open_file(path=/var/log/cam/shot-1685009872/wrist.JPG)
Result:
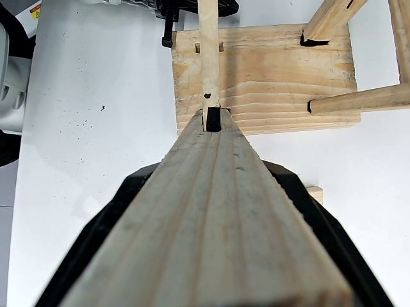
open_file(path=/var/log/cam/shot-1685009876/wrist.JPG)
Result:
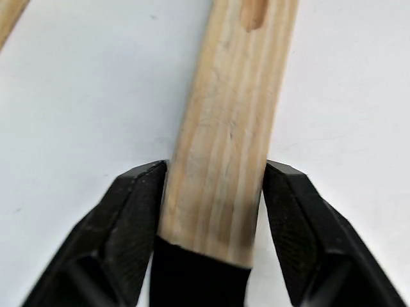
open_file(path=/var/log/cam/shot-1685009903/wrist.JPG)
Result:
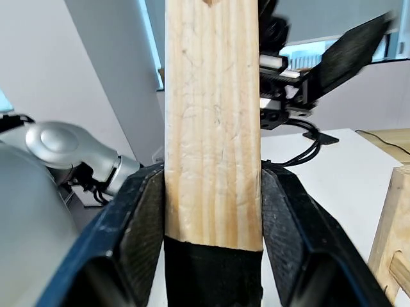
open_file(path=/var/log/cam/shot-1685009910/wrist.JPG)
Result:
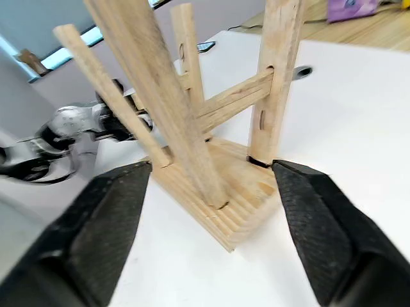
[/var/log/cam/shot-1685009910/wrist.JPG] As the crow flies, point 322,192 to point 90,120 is 42.7 centimetres.
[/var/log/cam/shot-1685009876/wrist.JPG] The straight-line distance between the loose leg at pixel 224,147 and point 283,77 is 5.0 centimetres.
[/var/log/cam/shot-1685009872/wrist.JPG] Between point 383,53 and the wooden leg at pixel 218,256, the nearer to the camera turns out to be the wooden leg at pixel 218,256.
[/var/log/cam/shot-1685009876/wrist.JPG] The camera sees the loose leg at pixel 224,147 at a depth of 8.6 centimetres.
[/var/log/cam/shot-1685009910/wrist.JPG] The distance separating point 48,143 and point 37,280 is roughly 45.9 centimetres.
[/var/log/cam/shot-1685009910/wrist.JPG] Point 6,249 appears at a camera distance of 25.5 centimetres.
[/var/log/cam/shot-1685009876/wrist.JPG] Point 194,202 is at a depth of 8.2 centimetres.
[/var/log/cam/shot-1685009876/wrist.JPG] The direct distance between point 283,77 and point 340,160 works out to 5.1 centimetres.
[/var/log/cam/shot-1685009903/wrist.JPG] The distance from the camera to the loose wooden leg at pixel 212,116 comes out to 8.2 centimetres.
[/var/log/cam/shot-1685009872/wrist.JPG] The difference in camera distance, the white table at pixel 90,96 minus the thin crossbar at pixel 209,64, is 18.4 centimetres.
